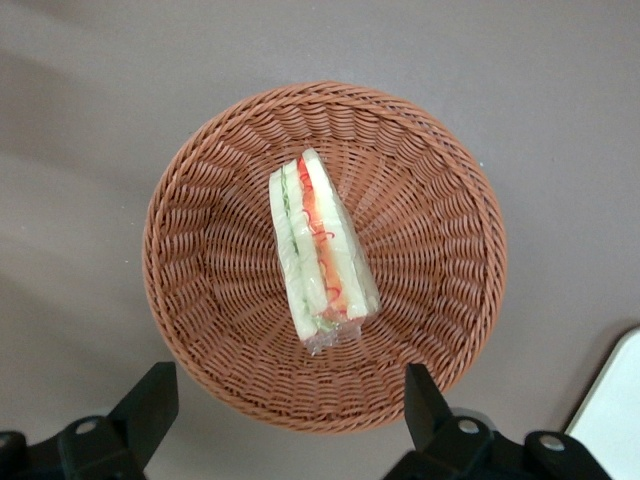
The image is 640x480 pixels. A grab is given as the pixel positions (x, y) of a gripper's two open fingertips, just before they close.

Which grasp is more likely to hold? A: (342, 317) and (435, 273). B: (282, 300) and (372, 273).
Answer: B

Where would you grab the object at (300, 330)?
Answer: [[268, 301], [376, 250]]

